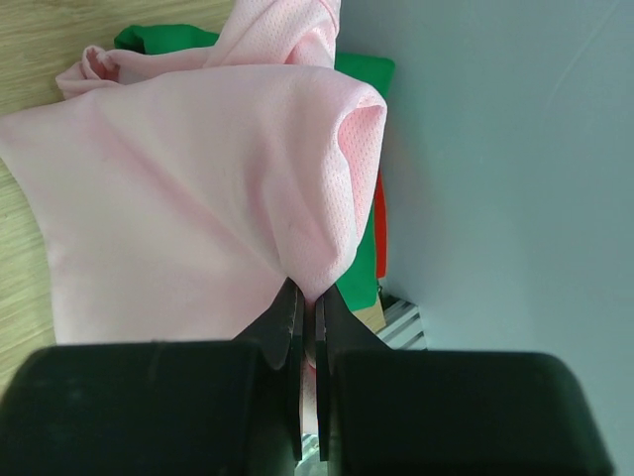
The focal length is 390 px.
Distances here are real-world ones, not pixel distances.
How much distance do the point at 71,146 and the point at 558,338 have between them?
0.39 metres

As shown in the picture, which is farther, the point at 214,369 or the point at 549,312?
the point at 549,312

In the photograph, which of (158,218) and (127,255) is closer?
(158,218)

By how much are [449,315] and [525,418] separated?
0.44m

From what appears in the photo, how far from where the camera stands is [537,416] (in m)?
0.03

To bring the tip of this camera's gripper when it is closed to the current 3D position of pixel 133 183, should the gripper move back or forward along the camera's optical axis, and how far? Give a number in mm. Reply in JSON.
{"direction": "forward", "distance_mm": 57}

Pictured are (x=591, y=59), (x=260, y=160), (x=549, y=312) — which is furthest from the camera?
(x=549, y=312)

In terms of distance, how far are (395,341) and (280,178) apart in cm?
39.2

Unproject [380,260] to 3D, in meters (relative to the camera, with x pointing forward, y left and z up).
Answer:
(0.421, -0.068, -0.025)

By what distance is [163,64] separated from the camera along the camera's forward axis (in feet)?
0.71

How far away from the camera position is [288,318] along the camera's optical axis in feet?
0.32

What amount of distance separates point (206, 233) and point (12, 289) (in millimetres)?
187

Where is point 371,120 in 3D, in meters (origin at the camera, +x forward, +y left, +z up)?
(0.130, -0.018, 0.039)

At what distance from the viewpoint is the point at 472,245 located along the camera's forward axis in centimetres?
36.5

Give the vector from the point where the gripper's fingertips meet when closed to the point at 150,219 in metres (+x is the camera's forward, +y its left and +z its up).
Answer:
(0.058, 0.087, 0.028)

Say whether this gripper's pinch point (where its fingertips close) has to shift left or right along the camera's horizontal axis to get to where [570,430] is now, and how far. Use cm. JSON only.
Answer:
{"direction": "right", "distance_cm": 2.3}

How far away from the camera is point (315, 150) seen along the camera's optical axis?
0.416 ft

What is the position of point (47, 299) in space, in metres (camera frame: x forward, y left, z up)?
(0.283, 0.200, -0.046)

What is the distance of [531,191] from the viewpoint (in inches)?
11.46

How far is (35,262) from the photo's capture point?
27.5 cm

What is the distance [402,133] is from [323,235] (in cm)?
27.7

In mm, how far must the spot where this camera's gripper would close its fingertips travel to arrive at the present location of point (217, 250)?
58

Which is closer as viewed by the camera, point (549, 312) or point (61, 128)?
point (61, 128)

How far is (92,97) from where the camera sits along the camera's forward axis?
0.21 metres

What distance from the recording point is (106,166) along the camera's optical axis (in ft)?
0.69

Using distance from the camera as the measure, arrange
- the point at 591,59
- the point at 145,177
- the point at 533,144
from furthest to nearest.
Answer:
the point at 533,144 → the point at 591,59 → the point at 145,177

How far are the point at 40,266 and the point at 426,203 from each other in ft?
1.09
